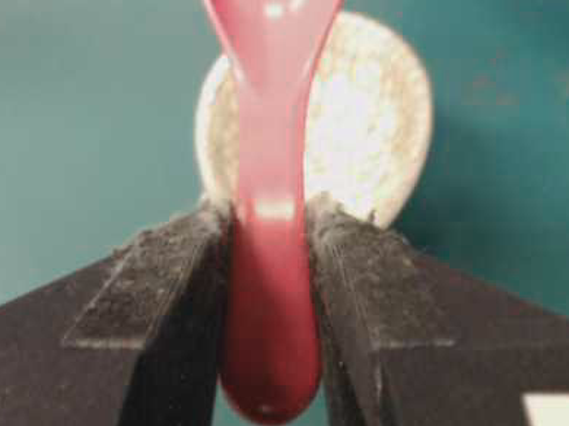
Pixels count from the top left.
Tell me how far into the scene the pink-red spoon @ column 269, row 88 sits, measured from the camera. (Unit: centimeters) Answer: around 16.7 cm
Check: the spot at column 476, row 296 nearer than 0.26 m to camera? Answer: yes
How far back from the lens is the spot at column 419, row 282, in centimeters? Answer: around 11.0 cm
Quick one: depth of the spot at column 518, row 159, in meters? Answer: around 0.280 m
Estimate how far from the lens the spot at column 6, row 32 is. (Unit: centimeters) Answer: around 33.6 cm
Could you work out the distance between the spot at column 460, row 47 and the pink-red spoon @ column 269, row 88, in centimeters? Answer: around 16.1 cm
